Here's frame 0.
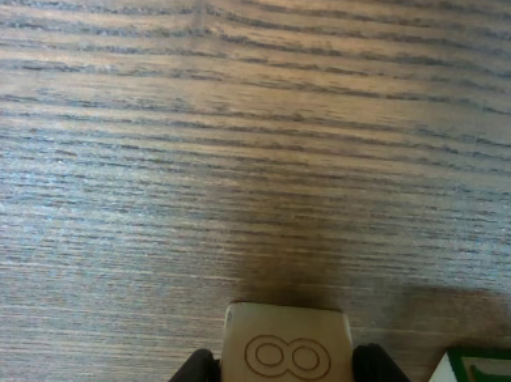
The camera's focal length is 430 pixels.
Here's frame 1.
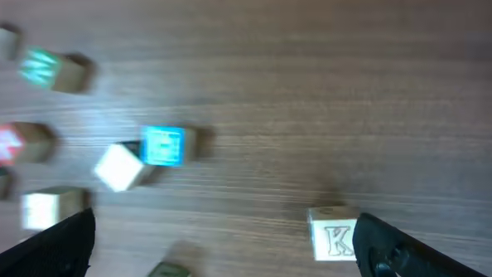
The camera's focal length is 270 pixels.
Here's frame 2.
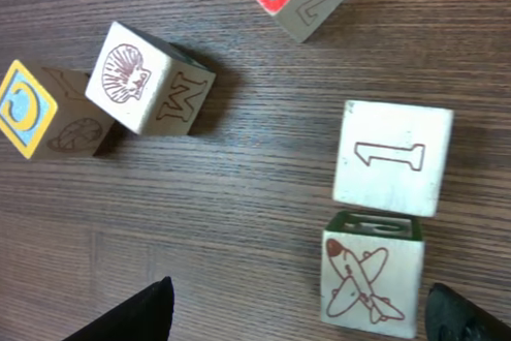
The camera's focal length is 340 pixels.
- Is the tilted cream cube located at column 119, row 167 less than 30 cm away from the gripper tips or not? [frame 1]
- yes
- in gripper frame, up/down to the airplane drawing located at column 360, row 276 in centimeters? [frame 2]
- 0.3 cm up
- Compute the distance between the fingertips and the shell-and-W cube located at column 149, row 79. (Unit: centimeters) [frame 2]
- 8.8 cm
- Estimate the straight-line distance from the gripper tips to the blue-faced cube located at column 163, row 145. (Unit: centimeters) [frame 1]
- 12.5 cm
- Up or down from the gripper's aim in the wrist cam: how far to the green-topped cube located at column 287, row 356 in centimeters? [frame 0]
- 0.6 cm up
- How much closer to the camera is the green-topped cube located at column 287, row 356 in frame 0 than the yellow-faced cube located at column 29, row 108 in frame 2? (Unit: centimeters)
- 4.0 cm
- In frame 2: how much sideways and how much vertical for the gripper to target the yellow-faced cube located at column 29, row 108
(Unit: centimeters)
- 10.7 cm to the left, 4.1 cm up
